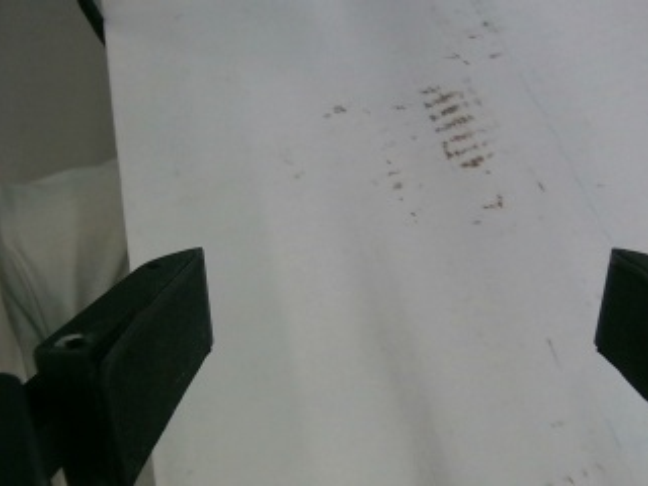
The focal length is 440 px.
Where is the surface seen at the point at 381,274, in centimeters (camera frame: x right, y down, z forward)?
(3.7, 2.0, 27.3)

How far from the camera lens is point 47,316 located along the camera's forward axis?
0.451 metres

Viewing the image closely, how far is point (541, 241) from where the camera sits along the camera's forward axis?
0.875 ft

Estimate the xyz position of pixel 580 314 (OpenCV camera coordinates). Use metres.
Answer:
(0.152, 0.043, 0.249)

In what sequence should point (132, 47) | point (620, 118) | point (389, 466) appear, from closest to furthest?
point (389, 466) → point (620, 118) → point (132, 47)

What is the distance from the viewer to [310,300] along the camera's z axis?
0.898ft

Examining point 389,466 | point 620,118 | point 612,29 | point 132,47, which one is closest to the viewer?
point 389,466

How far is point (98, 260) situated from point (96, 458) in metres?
0.434

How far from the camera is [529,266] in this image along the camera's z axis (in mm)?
263

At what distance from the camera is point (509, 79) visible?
31.0 cm

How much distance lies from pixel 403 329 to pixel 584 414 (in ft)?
0.358

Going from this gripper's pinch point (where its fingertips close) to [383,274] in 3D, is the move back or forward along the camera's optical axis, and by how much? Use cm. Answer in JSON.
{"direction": "forward", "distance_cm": 16.2}

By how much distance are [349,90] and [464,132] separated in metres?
0.090

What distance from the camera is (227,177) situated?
0.311m

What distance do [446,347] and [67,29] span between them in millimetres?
1411

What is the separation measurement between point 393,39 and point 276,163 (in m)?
0.136

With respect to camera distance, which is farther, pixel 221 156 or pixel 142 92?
pixel 142 92

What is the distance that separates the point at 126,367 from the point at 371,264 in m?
0.217

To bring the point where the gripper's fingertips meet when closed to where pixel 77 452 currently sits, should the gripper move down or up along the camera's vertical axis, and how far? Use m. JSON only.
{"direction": "down", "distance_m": 0.023}

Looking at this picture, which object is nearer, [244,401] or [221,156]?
[244,401]

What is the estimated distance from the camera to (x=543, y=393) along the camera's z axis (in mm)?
237

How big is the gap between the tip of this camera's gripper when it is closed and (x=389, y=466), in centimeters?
17.1

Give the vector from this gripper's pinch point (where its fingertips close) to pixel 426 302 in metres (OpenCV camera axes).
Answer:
(0.044, 0.030, 0.152)

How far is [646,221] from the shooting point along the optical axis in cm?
26.2

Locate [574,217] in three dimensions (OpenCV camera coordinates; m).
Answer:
(0.161, -0.016, 0.269)

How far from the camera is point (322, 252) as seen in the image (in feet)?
0.929
